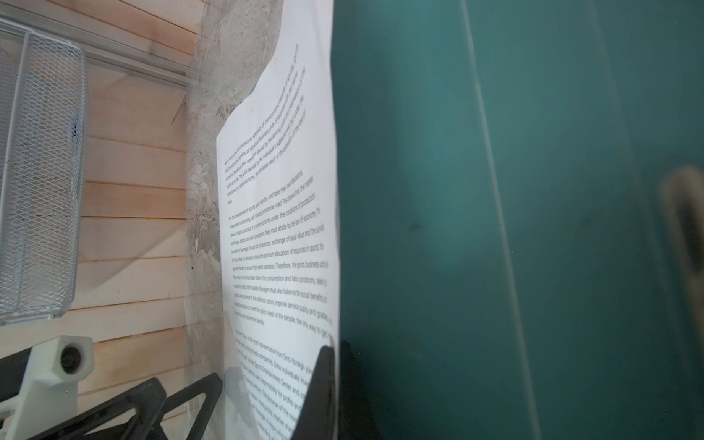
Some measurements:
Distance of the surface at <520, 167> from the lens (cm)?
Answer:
Around 5.7cm.
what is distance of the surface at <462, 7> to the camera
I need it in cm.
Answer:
Around 6.6cm.
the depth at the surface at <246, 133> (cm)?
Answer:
Around 18.3cm.
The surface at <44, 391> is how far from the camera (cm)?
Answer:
Around 16.4cm.
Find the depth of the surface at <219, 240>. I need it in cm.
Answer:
Around 23.8cm.
